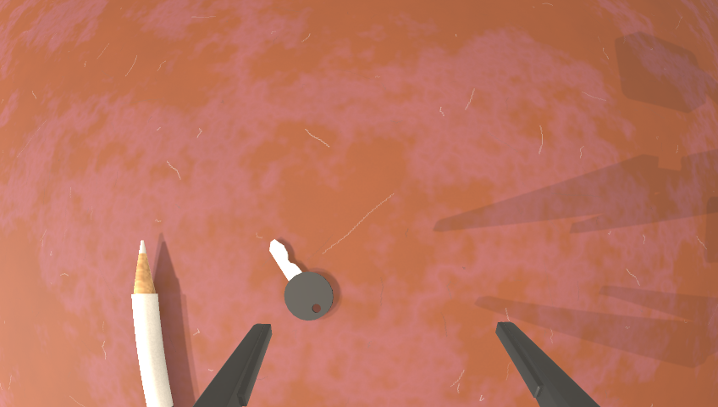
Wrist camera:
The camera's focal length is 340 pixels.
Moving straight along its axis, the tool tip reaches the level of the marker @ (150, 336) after 1.3 in.
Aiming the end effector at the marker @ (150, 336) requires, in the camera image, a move down.
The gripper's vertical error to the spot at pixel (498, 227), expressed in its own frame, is 0.4 in up.
